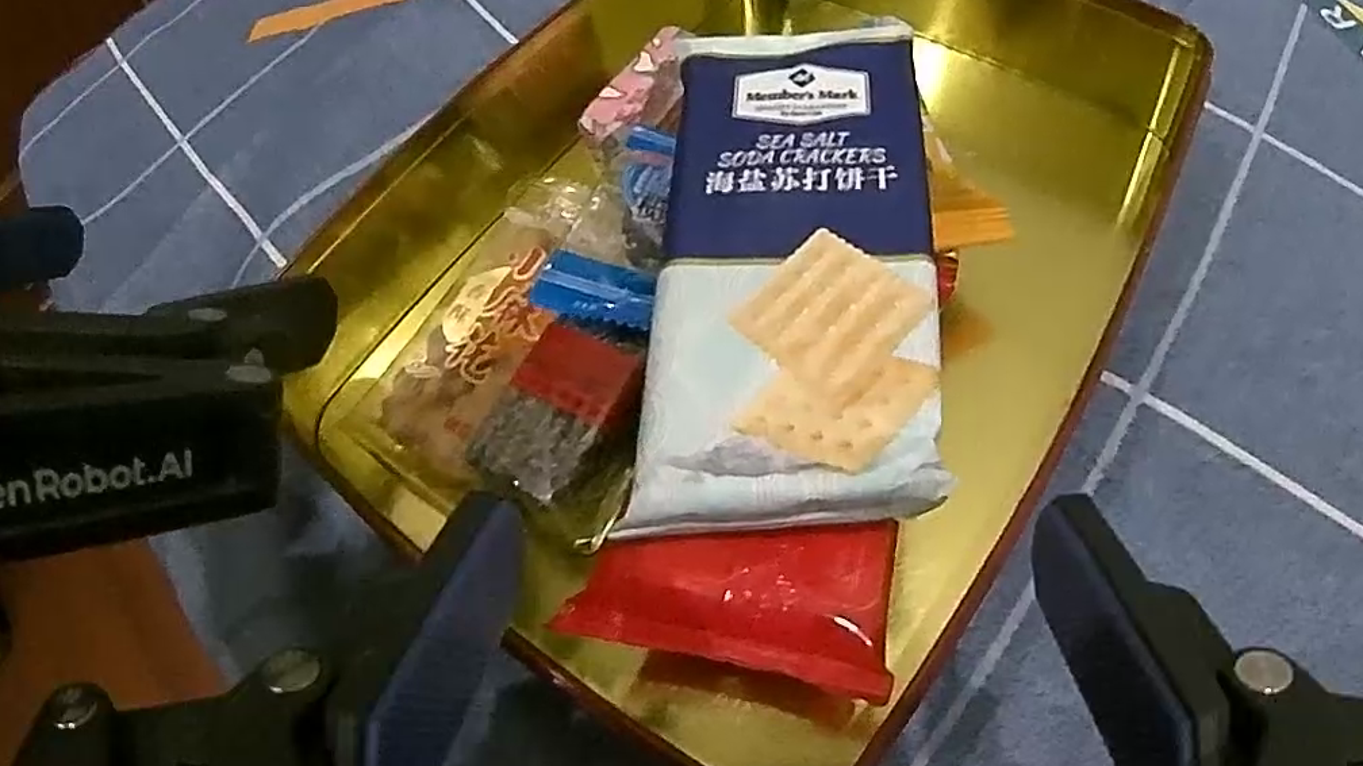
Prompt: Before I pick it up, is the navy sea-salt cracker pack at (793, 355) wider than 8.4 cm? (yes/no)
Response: no

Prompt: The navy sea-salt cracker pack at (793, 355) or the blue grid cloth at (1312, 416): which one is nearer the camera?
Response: The navy sea-salt cracker pack is the nearer one.

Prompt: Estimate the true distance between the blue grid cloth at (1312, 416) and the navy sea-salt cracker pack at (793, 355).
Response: 6.2 in

